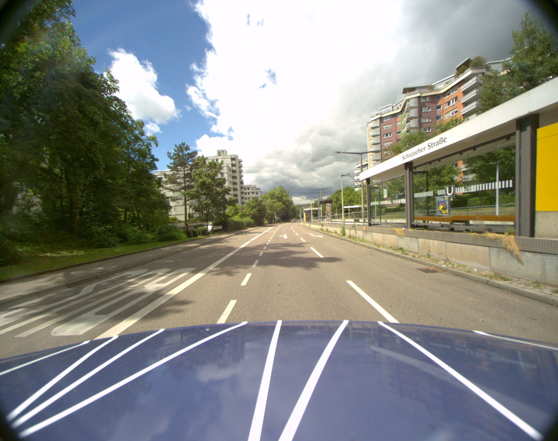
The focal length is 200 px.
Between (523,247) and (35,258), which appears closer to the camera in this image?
(523,247)

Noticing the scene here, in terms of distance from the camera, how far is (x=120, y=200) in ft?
52.6

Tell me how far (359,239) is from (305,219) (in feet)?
118

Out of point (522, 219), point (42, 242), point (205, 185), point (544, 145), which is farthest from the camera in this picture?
point (205, 185)

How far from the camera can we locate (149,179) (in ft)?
66.6

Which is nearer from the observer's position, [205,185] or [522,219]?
[522,219]

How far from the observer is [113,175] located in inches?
500

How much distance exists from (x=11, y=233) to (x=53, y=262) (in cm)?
495

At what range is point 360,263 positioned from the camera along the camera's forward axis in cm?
710

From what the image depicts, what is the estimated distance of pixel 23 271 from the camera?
6.60m

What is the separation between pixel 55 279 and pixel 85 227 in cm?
1116

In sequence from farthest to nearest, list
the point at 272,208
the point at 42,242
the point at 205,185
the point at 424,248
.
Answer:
the point at 272,208, the point at 205,185, the point at 42,242, the point at 424,248

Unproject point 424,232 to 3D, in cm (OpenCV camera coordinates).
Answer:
(532, 35, 722)

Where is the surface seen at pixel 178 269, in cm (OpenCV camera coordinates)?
(-378, 173, 728)

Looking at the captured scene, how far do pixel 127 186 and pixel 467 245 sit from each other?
21053mm

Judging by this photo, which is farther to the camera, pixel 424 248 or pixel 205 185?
pixel 205 185

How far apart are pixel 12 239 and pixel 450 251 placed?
762 inches

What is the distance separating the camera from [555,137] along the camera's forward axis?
3405 millimetres

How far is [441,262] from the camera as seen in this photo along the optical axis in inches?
236

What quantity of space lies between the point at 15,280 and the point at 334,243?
13.4 meters

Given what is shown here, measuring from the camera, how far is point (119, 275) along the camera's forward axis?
6607mm

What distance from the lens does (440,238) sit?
19.6ft

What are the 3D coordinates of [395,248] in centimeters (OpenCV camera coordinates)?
(497, 112, 846)
